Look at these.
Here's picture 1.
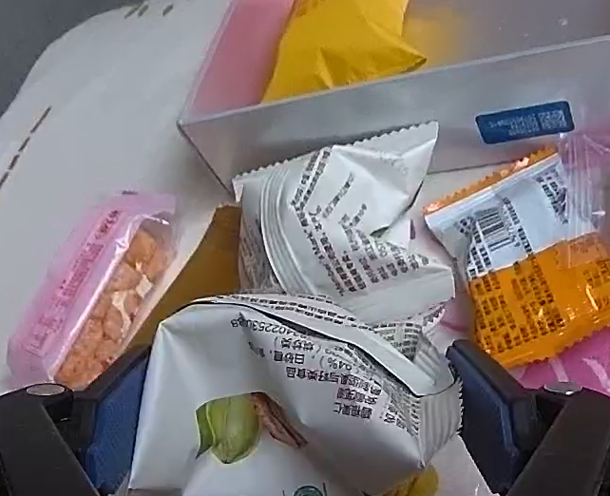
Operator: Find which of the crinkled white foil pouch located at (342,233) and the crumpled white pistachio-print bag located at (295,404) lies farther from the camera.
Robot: crinkled white foil pouch
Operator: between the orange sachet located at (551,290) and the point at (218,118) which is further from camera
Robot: point at (218,118)
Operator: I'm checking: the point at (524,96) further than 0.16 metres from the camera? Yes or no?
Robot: yes
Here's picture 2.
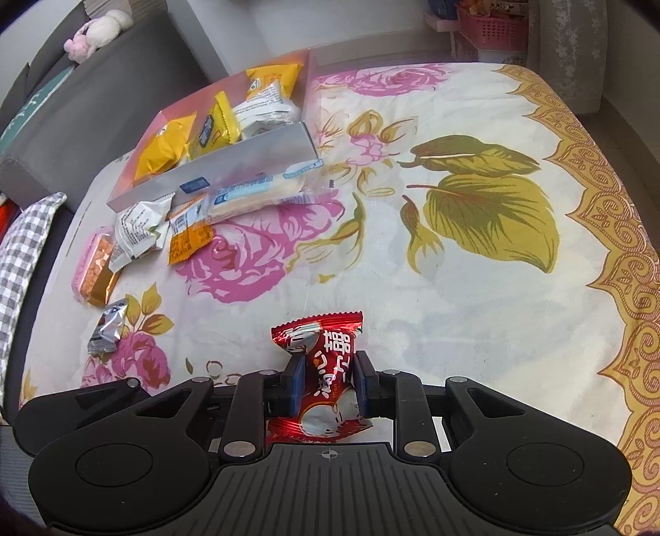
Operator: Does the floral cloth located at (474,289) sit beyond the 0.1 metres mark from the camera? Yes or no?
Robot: yes
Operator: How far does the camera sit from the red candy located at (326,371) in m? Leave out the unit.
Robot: 0.128
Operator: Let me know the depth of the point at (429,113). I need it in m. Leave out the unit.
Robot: 0.251
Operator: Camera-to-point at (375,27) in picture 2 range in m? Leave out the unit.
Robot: 0.822
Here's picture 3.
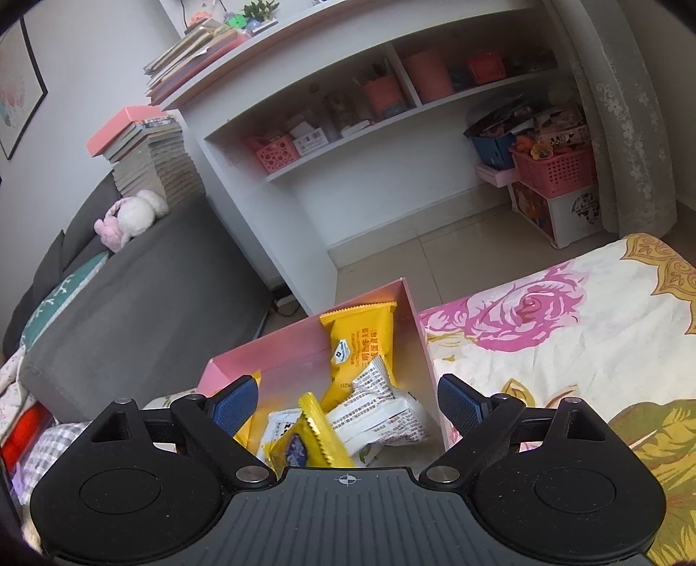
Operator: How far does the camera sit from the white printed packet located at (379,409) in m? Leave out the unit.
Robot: 0.197
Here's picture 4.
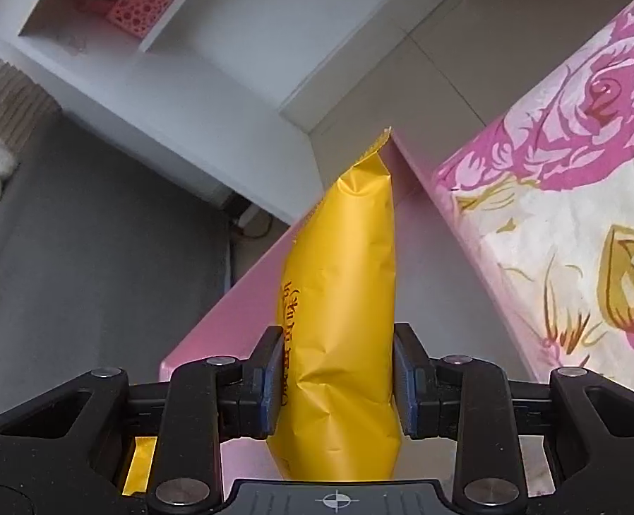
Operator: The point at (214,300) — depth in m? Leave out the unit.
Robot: 0.969
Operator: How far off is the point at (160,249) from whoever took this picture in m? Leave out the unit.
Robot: 0.945
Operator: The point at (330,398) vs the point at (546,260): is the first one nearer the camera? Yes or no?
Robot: yes
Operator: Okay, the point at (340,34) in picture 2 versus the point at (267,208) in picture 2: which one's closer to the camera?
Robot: point at (267,208) in picture 2
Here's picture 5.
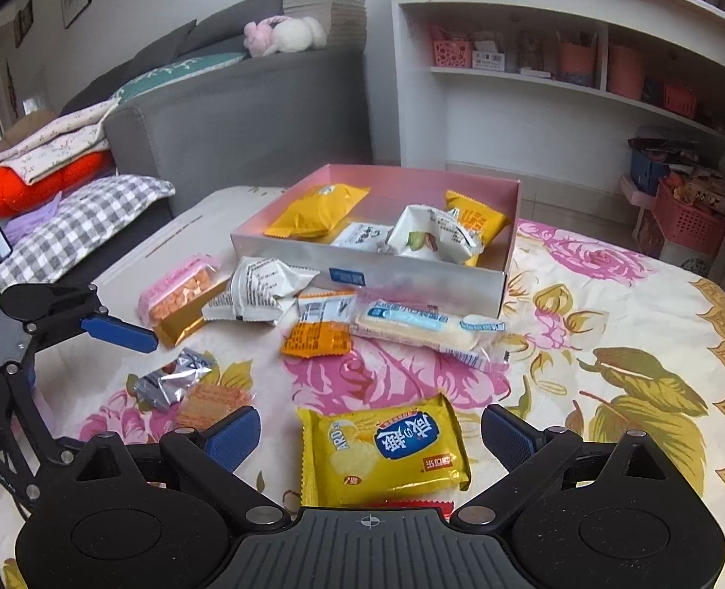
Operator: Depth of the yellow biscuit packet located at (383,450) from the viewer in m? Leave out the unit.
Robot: 0.169
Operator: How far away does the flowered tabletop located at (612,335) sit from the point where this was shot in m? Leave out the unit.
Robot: 0.234
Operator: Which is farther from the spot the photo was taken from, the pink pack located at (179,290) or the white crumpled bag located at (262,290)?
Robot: pink pack
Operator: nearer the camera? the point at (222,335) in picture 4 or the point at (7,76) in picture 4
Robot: point at (222,335) in picture 4
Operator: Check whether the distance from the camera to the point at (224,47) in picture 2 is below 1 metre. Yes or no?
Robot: yes
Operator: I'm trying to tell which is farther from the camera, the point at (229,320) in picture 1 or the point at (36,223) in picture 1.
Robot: point at (36,223) in picture 1
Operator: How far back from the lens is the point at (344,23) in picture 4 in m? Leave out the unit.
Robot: 1.027
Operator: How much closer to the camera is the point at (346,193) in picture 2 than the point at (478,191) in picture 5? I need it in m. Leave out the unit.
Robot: 0.160
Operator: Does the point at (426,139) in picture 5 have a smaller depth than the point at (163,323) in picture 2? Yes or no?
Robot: no
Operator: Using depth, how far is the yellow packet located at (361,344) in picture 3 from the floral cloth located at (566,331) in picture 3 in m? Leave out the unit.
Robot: 0.168
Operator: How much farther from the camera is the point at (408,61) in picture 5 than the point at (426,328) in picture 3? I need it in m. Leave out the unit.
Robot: 0.419
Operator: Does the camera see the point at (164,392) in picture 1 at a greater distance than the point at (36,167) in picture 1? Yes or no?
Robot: no
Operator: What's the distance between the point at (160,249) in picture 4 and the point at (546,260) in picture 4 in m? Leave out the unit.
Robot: 0.819
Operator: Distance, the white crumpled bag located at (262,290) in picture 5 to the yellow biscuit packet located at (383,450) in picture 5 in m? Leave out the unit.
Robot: 0.145
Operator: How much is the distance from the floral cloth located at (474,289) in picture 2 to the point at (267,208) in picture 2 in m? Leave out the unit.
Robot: 0.170
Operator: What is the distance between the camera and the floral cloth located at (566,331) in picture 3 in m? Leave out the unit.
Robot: 0.216
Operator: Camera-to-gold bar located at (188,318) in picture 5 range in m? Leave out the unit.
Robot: 0.292
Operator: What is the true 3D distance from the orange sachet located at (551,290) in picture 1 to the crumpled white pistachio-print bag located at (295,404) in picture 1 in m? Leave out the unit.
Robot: 0.095
